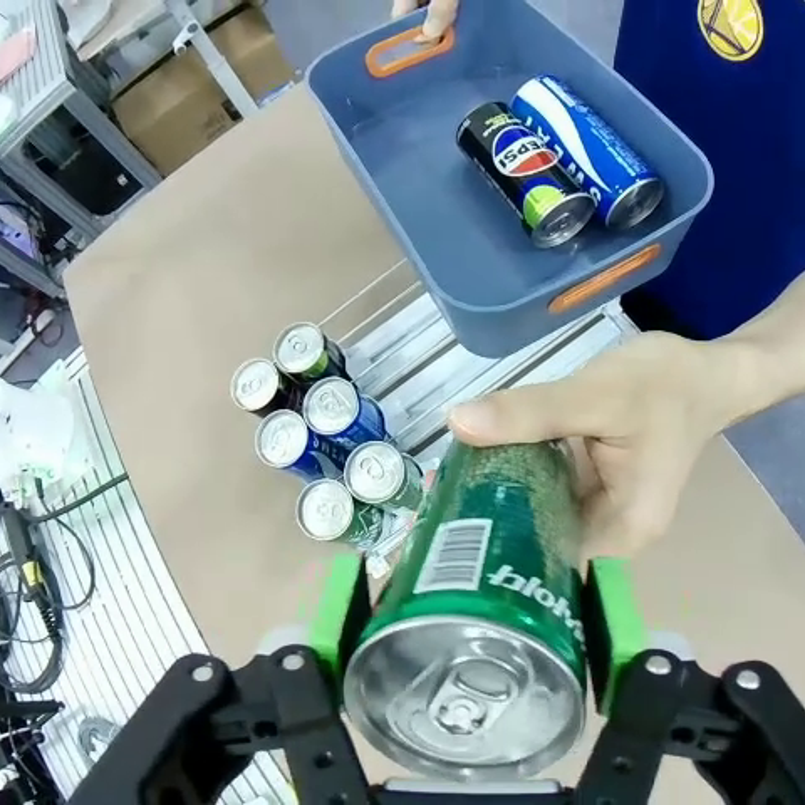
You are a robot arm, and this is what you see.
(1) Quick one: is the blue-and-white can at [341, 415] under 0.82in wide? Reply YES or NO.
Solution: NO.
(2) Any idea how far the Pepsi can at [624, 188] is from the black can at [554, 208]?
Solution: It comes to 2.0in.
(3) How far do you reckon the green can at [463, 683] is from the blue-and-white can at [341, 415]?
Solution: About 16.8in.
